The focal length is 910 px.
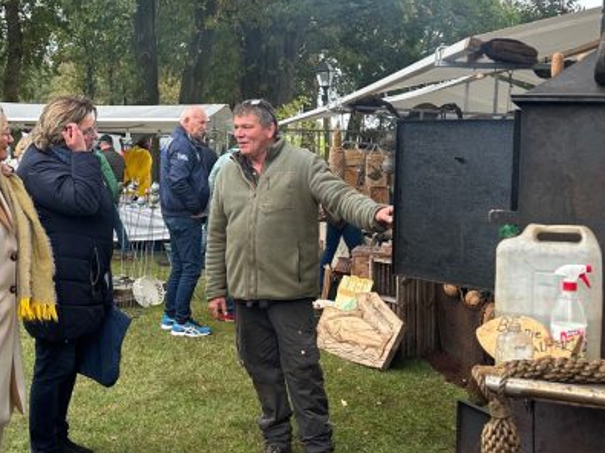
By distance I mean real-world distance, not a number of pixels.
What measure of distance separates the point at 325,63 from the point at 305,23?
5.79 meters

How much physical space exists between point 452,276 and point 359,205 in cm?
60

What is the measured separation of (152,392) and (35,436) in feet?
5.09

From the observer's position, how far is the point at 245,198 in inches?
174

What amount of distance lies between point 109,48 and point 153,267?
1240 centimetres

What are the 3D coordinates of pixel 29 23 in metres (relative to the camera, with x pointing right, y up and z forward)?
(-5.99, 4.46, 19.74)

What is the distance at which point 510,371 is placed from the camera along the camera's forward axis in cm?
249

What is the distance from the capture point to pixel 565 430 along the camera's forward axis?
2888 mm

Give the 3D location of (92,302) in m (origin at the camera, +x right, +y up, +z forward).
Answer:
(-0.99, -0.36, 4.23)

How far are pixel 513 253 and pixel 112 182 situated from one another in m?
3.96

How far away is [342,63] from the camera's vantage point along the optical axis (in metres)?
27.3

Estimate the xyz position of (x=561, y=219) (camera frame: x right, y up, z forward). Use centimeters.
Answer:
(81, 2, 293)

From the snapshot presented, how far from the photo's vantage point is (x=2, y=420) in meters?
3.75

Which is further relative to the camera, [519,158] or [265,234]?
[265,234]

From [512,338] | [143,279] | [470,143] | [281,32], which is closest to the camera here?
[512,338]

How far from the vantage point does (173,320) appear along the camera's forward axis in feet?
25.5

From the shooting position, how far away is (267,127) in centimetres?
440

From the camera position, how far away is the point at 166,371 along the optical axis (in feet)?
21.1

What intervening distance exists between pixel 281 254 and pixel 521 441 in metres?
1.67

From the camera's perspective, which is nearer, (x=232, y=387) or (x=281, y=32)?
(x=232, y=387)

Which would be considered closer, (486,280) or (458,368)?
(486,280)

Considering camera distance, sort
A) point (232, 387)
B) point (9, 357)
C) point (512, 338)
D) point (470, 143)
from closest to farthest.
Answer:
point (512, 338), point (9, 357), point (470, 143), point (232, 387)

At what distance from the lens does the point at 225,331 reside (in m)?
7.82
